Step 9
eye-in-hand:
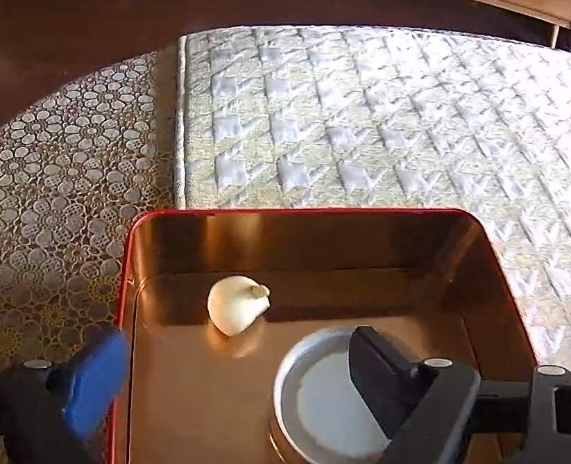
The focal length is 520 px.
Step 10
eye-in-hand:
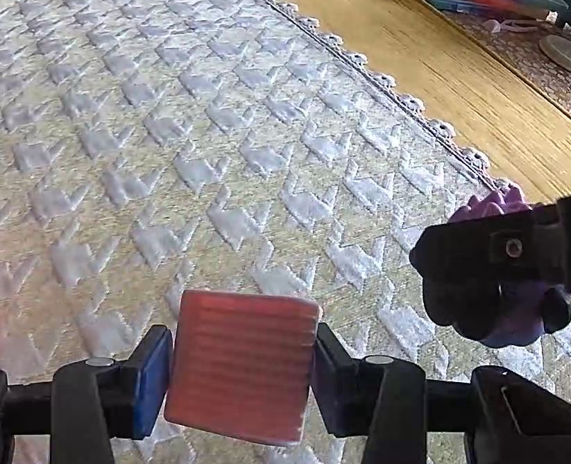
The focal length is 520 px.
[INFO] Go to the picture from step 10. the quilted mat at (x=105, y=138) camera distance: 31.1 centimeters
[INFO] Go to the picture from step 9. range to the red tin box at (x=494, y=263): 24.8 centimeters
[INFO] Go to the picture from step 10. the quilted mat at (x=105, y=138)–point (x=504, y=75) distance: 38.1 centimeters
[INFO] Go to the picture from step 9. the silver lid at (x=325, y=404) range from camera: 22.7 centimeters
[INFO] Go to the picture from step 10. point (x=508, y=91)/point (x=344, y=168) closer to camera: point (x=344, y=168)
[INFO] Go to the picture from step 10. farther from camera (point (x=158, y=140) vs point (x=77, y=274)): point (x=158, y=140)
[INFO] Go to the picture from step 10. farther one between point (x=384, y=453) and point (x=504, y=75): point (x=504, y=75)
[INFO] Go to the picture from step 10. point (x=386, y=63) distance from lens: 43.6 centimeters
